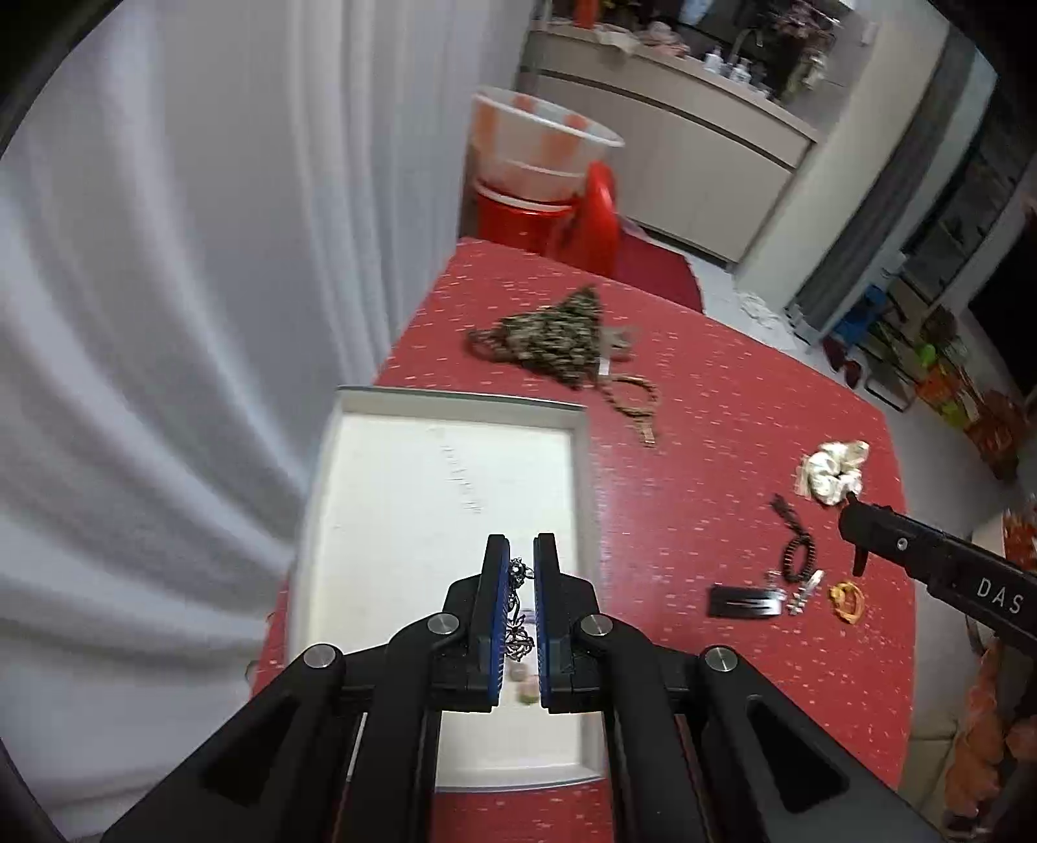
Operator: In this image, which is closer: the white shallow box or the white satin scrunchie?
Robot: The white shallow box sits closer.
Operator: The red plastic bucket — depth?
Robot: Its depth is about 107.0 cm.
